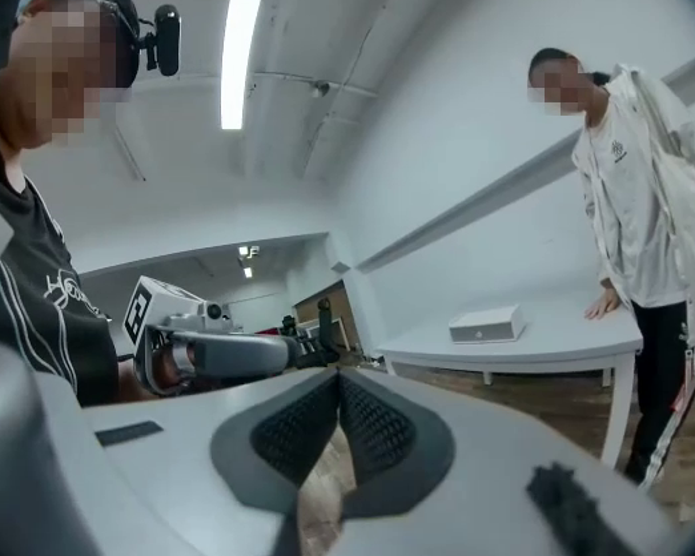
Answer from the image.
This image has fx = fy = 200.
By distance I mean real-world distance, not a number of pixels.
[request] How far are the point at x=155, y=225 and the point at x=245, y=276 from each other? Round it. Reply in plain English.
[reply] Around 3.8 meters.
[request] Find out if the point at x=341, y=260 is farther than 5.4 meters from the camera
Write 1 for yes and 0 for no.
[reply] 0
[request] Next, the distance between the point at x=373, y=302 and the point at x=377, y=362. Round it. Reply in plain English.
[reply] Around 0.9 meters.
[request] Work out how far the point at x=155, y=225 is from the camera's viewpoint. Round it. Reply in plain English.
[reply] It's about 1.9 meters away.
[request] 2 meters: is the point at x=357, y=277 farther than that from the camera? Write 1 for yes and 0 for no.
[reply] 1
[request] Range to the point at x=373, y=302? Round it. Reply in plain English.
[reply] I'd say 2.9 meters.
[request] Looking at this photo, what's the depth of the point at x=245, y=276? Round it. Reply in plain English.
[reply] 5.6 meters from the camera.
